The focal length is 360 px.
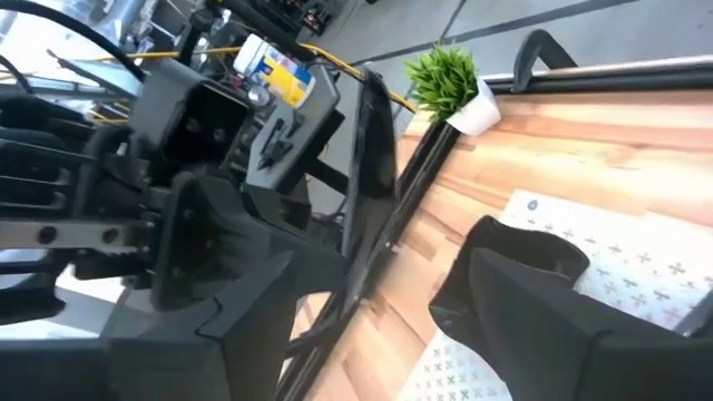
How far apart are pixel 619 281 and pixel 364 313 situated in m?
0.450

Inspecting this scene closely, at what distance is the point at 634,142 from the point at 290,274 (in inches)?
17.07

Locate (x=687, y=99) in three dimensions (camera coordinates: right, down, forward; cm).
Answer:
(33.2, -10.2, 35.5)

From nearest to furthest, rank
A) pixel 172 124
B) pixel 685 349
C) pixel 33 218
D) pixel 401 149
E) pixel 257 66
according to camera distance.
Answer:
pixel 685 349 → pixel 33 218 → pixel 172 124 → pixel 401 149 → pixel 257 66

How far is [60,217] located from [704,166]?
0.462m

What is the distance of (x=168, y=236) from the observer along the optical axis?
0.147 meters

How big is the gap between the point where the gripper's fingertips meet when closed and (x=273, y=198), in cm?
10.7

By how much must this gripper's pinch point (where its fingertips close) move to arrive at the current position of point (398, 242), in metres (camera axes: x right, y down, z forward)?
(0.066, 0.052, 0.519)

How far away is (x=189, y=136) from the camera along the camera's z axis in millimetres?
186

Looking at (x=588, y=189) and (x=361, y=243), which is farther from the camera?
(x=588, y=189)

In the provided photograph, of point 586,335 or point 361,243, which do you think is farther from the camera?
point 361,243

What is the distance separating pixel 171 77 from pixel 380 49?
383.6 cm

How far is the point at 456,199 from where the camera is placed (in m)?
0.561

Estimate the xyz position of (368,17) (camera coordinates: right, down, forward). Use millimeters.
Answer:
(177, -2377, 4611)

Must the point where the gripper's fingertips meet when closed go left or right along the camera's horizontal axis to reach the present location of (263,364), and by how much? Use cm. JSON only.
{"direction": "left", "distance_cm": 3.0}

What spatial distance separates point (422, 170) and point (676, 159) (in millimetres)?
356

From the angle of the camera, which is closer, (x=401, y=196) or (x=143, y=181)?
(x=143, y=181)

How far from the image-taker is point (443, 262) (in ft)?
1.713

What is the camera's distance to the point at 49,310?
12.4cm

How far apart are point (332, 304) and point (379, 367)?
0.544ft

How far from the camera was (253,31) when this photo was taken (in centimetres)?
111.2

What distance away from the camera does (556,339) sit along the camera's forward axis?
68 mm

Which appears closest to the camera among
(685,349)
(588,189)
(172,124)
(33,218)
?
(685,349)

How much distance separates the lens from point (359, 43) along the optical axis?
438.8 cm

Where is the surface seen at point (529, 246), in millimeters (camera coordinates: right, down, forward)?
(112, 28, 228)

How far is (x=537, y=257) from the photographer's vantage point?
0.223m

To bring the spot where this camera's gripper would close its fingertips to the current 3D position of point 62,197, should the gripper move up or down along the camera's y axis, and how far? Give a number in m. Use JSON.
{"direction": "up", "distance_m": 0.020}
